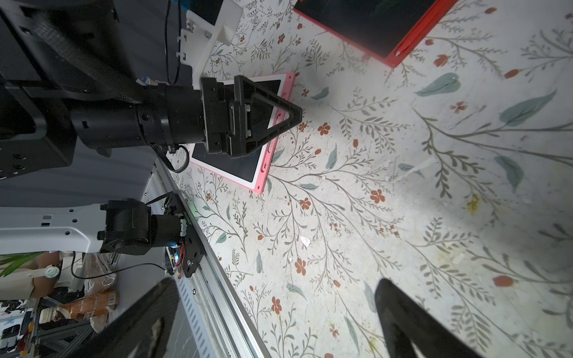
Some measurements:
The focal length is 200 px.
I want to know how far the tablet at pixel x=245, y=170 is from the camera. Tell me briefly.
13.6 in or so.
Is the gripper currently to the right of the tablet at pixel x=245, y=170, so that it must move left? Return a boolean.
True
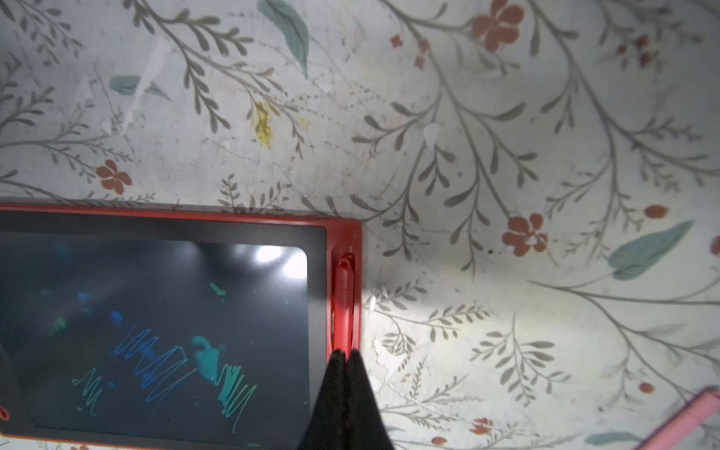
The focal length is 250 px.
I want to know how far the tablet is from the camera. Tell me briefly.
4.9 in or so.
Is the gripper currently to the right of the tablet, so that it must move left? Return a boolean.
True
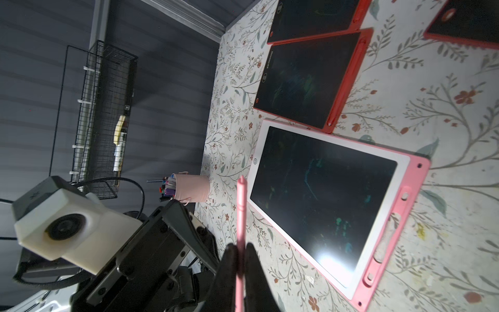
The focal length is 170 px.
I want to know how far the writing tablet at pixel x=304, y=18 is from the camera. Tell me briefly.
13.4 in or so.
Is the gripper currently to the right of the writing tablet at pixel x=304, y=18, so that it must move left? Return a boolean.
False
